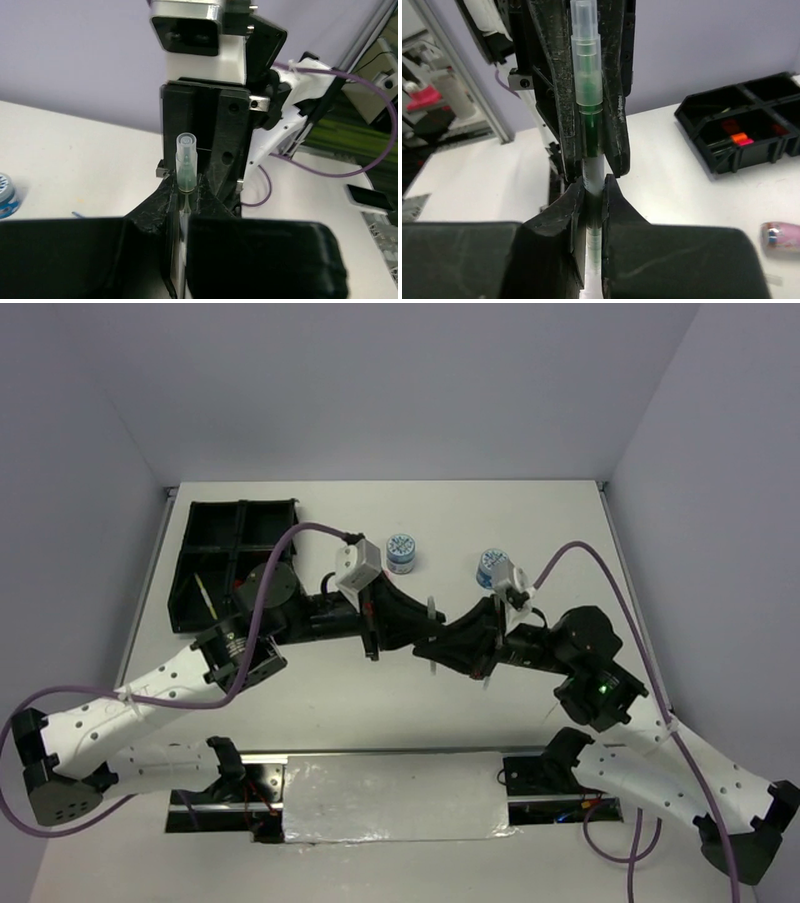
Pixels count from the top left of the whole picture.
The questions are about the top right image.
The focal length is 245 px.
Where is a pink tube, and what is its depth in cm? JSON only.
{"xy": [782, 236], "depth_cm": 38.6}
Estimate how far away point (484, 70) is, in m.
0.71
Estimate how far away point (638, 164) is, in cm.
63.2
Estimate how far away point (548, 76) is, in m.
0.14
